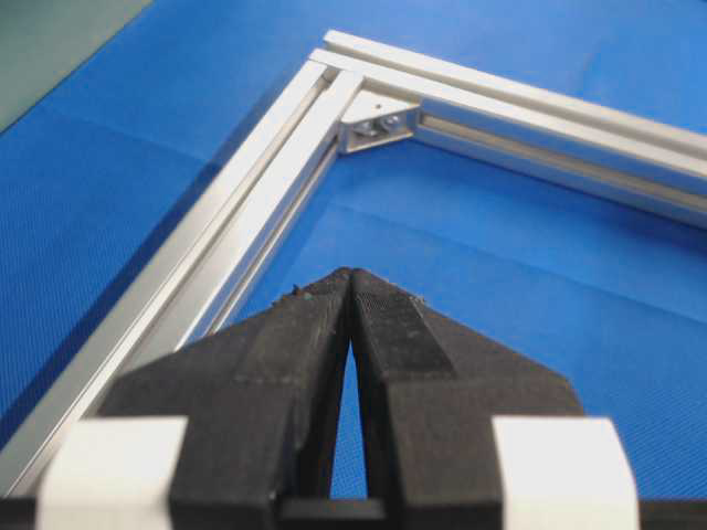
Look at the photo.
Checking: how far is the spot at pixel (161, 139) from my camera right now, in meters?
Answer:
~0.337 meters
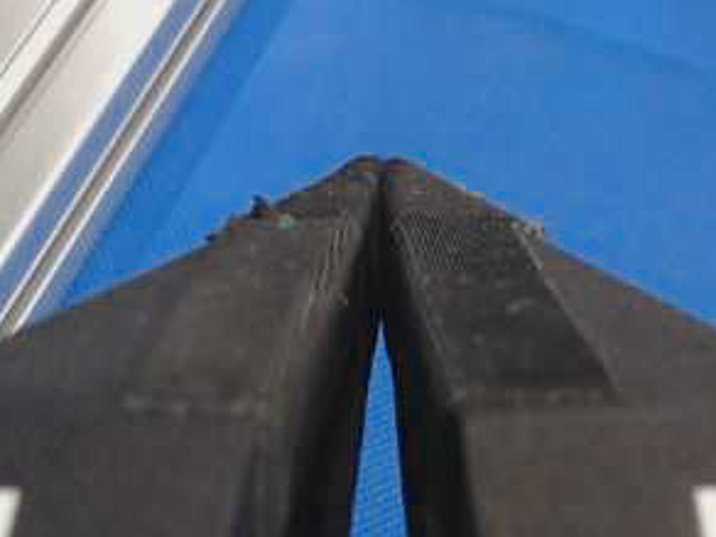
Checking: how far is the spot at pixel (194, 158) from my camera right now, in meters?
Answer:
~0.279 meters
